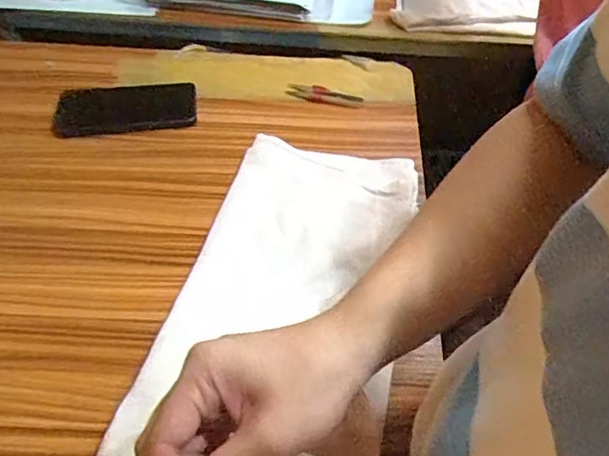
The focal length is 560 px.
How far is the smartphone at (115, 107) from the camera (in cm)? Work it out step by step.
Edges: (53, 116), (197, 105)
True size across the line of sight ≈ 18.1 cm
Size in pixels = √((197 − 53)² + (116 − 105)²) = 144 px
Distance from the camera = focal length × true size / size in pixels = 560 × 18.1 / 144 = 70.4 cm
